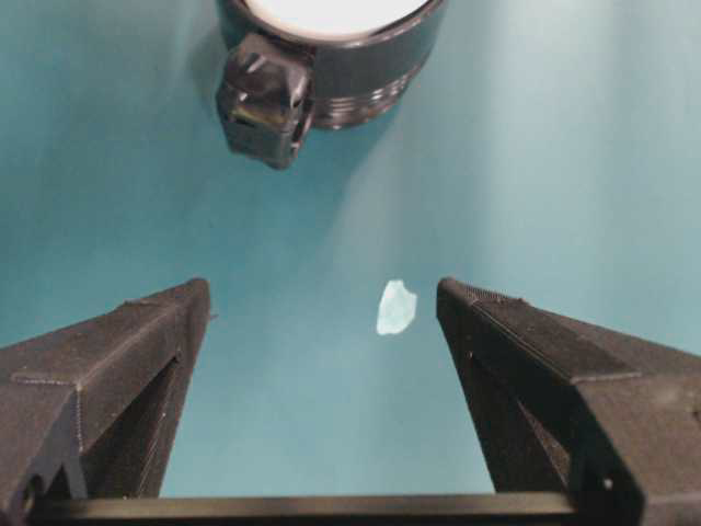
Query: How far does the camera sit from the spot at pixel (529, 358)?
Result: 11.2 cm
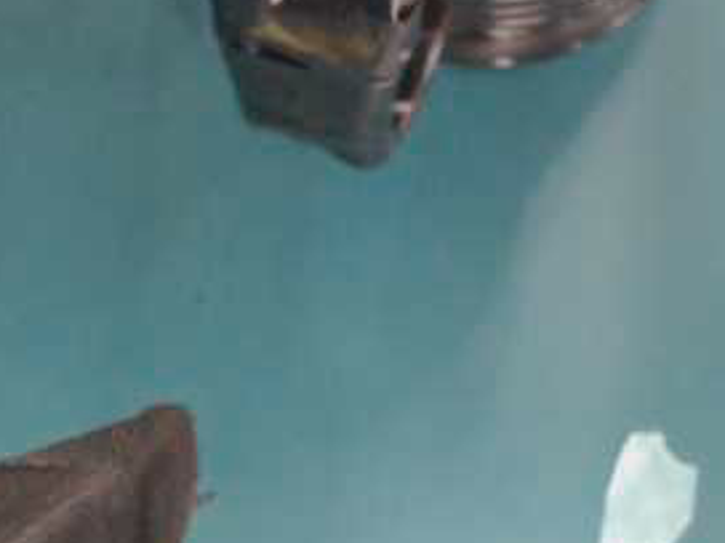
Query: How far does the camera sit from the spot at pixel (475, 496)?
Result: 22.3 cm
